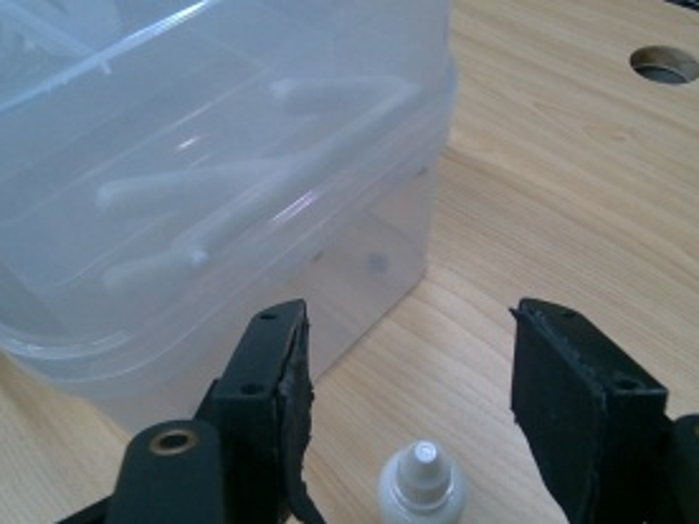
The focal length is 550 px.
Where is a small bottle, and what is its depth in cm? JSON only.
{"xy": [421, 479], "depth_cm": 16.1}
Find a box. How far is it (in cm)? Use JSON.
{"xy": [145, 165], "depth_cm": 13.8}
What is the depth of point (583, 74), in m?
0.40
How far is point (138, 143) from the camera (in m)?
0.14
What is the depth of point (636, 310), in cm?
27.9
